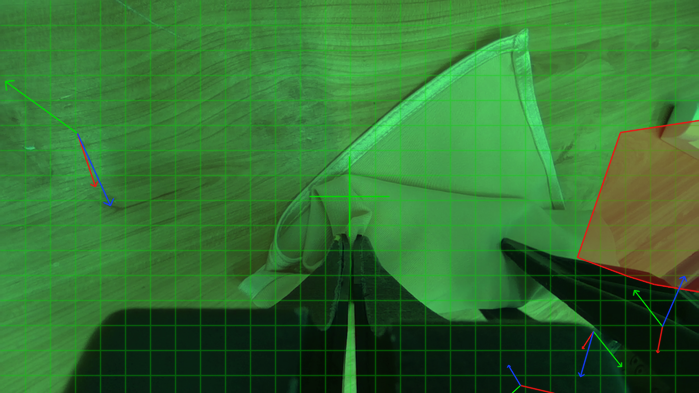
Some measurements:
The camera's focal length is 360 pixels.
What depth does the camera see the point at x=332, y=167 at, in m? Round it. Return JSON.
{"value_m": 0.16}
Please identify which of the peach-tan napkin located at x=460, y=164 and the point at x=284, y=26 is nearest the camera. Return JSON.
{"value": "point at x=284, y=26"}
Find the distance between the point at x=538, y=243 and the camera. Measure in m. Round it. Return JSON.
{"value_m": 0.21}
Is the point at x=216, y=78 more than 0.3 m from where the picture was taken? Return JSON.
{"value": false}
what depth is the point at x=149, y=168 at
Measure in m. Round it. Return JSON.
{"value_m": 0.13}
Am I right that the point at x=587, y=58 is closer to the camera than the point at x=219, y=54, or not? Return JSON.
{"value": false}
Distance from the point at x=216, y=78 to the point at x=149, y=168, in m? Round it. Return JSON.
{"value_m": 0.04}
